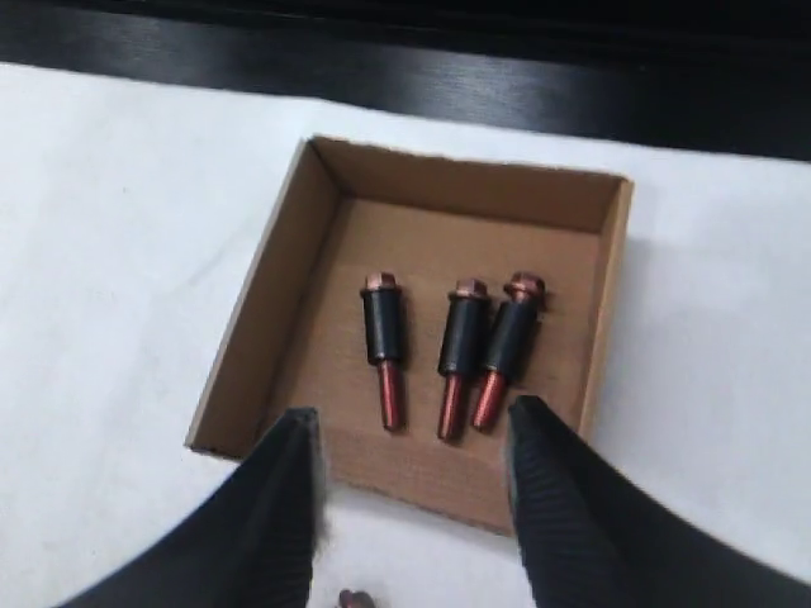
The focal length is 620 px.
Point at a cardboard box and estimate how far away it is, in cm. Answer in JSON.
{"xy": [361, 209], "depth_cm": 33.3}
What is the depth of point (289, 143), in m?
0.358
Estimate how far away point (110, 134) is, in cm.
38.1
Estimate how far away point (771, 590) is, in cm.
6.3
